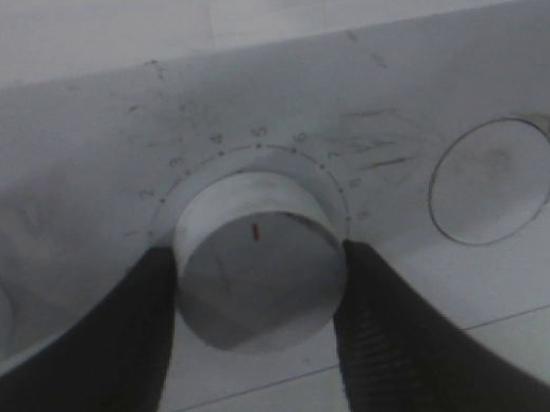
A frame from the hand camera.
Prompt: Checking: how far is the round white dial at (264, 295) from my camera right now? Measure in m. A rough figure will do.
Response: 0.11 m

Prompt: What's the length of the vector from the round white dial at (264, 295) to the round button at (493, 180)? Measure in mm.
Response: 68 mm

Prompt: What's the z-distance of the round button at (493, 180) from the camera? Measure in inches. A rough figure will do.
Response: 5 in

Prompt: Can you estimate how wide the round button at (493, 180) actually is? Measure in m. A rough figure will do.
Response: 0.04 m

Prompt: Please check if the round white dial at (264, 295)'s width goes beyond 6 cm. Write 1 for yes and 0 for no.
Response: 0

